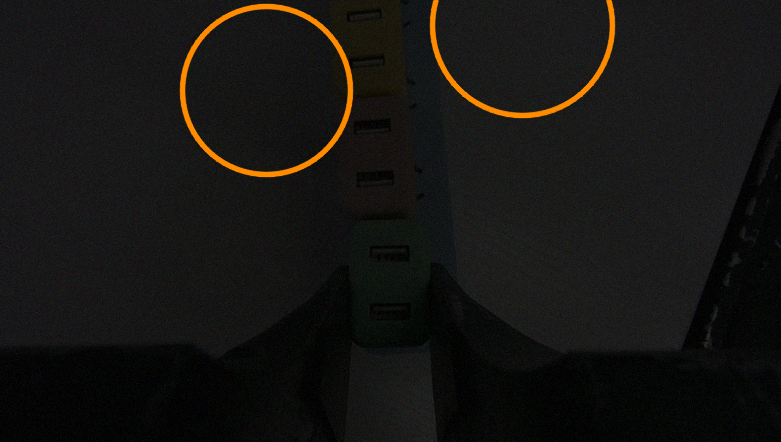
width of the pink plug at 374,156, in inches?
approximately 1.0 in
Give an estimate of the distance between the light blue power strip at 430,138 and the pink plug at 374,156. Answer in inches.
approximately 2.1 in
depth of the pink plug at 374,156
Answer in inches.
approximately 5.1 in
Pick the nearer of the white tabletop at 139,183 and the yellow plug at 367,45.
the yellow plug
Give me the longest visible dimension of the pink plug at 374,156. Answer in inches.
approximately 1.6 in
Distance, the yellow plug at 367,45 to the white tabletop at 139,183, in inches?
approximately 5.5 in
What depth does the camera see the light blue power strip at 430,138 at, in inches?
approximately 6.9 in
